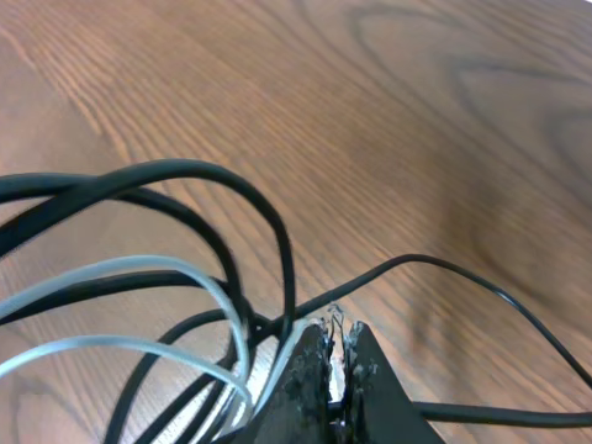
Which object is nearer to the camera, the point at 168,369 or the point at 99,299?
the point at 168,369

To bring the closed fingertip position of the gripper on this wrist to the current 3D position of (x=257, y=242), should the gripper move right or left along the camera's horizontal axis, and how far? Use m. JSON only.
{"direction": "left", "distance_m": 0.040}

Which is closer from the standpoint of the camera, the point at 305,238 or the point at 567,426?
the point at 567,426

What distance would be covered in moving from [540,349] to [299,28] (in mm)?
349

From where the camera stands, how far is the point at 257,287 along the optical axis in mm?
333

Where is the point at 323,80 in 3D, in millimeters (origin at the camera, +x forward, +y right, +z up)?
(368, 26, 131)

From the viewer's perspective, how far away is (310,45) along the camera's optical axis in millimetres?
385

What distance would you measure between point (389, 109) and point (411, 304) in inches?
6.48

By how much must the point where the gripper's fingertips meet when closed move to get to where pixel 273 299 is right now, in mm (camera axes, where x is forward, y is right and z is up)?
(231, -26, -27)

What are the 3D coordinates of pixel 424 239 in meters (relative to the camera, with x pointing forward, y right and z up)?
(0.296, 0.098, -0.013)

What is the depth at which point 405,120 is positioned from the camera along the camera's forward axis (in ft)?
1.078

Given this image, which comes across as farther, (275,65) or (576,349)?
(275,65)

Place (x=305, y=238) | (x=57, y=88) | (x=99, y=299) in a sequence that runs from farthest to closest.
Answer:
(x=57, y=88)
(x=99, y=299)
(x=305, y=238)

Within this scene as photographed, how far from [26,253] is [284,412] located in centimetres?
46.4

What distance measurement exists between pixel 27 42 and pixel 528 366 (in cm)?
66.4

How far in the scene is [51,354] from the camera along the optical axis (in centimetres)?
38.8

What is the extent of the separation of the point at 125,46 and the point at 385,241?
15.10 inches

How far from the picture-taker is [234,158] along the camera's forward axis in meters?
0.377

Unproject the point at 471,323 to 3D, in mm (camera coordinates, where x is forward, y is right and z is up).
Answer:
(269, 123, -71)

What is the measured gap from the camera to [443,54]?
33.3 cm

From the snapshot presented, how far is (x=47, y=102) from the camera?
49.4 cm

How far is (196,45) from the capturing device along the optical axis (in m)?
0.437

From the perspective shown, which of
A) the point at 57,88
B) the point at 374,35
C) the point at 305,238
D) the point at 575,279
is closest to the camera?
the point at 575,279

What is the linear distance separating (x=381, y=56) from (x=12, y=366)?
0.448m

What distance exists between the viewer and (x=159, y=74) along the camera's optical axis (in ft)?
1.456

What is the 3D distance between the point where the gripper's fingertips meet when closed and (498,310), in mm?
217

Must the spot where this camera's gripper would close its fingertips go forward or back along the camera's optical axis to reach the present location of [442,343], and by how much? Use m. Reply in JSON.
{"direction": "forward", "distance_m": 0.177}
